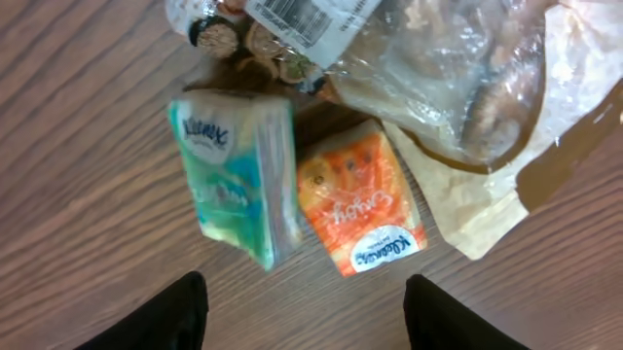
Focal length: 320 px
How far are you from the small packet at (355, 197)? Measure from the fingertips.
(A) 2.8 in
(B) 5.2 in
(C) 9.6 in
A
